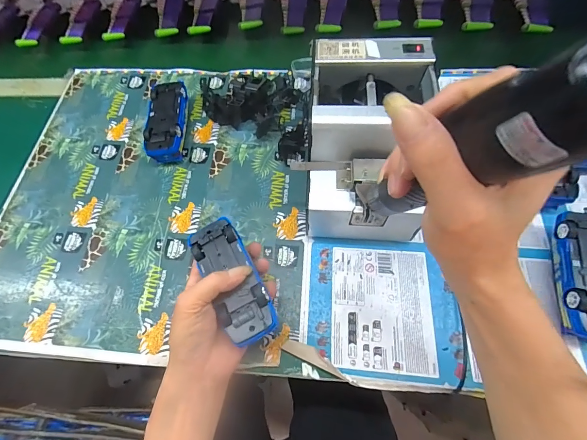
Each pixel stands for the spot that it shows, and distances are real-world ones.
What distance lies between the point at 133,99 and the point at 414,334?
0.54 meters

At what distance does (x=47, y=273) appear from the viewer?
39.4cm

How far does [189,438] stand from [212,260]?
158mm

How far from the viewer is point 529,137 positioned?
11.9 cm

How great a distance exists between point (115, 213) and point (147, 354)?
0.634 ft

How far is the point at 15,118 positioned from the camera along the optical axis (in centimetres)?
50.0

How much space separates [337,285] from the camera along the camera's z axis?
1.239 ft

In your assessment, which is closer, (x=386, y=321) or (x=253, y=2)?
(x=386, y=321)

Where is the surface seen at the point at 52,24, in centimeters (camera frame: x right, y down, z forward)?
(-47.3, -38.4, 58.7)

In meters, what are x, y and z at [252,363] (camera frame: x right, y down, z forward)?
(-0.045, 0.154, 0.346)

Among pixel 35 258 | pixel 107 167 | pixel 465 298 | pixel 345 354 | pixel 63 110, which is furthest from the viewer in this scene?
pixel 63 110

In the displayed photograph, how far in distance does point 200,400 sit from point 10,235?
1.174ft

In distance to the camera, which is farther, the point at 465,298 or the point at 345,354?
the point at 345,354

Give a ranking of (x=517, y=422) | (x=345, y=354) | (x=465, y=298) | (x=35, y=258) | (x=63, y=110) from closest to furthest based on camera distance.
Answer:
(x=465, y=298) < (x=517, y=422) < (x=345, y=354) < (x=35, y=258) < (x=63, y=110)

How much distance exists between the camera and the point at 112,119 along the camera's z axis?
1.624 feet

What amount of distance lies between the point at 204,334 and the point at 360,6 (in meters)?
0.59

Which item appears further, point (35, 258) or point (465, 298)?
point (35, 258)

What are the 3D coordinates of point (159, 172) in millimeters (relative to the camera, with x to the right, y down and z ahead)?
(-196, -70, 452)

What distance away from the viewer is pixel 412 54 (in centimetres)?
32.8

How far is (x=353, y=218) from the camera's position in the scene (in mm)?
348

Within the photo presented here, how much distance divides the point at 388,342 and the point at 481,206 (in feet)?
0.79

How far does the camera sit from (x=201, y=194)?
434 mm

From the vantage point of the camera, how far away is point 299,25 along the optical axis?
564mm
